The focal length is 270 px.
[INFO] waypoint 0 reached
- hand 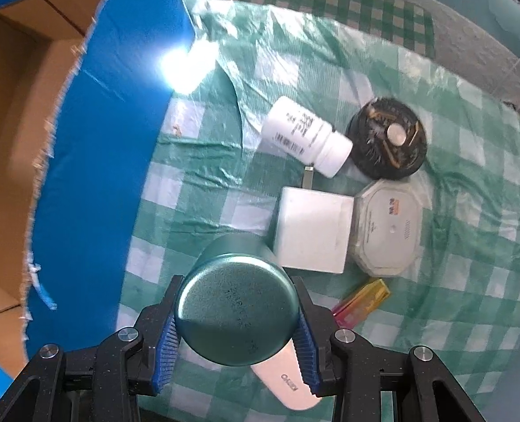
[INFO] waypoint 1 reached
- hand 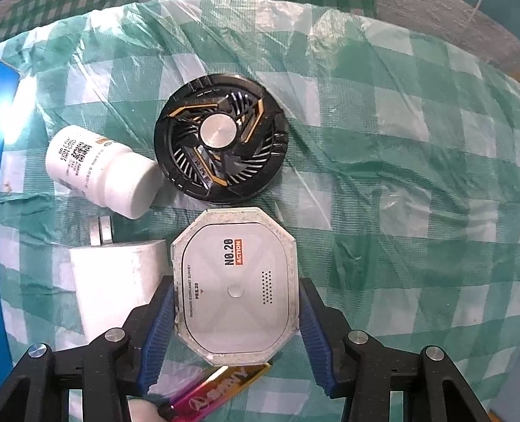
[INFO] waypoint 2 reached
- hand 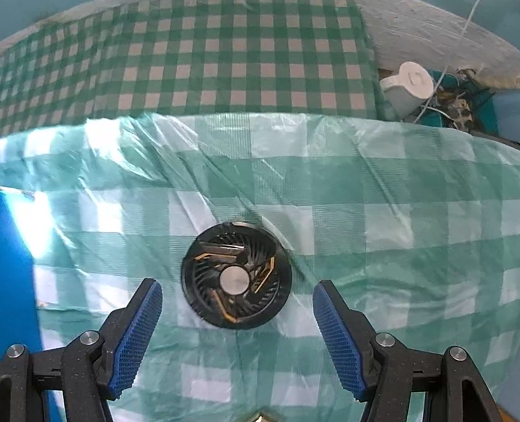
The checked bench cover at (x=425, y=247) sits 16.2 centimetres from the camera.
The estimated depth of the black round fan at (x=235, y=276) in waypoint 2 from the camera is 13.4 centimetres.
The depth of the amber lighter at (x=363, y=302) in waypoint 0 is 18.7 centimetres.
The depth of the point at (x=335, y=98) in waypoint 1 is 13.7 centimetres.
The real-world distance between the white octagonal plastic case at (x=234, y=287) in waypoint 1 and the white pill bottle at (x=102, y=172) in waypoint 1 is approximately 7.7 centimetres.
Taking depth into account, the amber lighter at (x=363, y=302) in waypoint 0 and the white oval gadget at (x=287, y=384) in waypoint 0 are 8.3 centimetres apart.
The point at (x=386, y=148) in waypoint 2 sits 16.3 centimetres from the camera.
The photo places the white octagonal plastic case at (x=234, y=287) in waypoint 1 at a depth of 11.1 centimetres.
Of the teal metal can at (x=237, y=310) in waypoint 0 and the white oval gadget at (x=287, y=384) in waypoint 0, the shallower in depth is the teal metal can.
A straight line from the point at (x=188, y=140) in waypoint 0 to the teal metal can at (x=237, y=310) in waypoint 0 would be 14.5 centimetres long.
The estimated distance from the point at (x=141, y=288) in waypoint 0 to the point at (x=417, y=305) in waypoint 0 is 23.0 centimetres.
